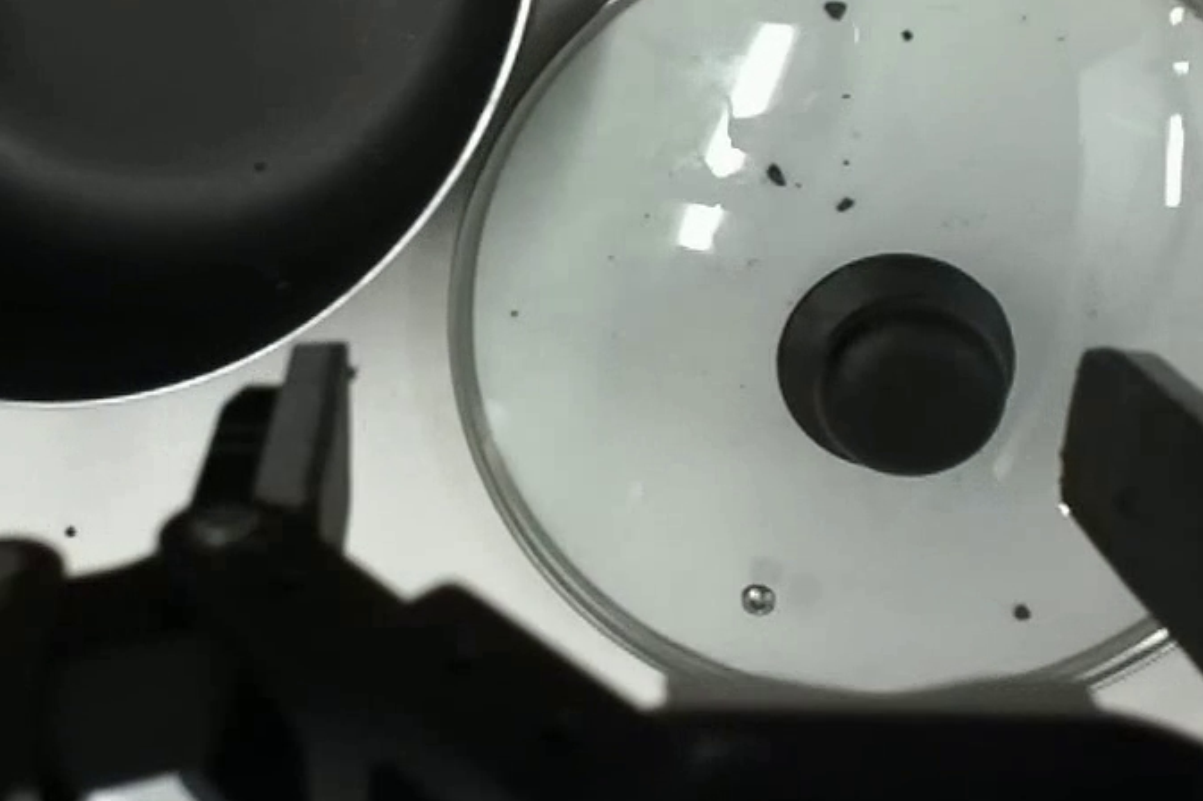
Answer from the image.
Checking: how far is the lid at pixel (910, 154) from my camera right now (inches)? It's 14.7 in away.
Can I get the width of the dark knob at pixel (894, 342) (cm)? It's about 5.9 cm across.
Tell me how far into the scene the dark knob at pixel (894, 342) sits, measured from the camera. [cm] 34.2 cm or so.
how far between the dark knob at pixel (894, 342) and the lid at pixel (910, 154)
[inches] Straight line: 2.4 in.
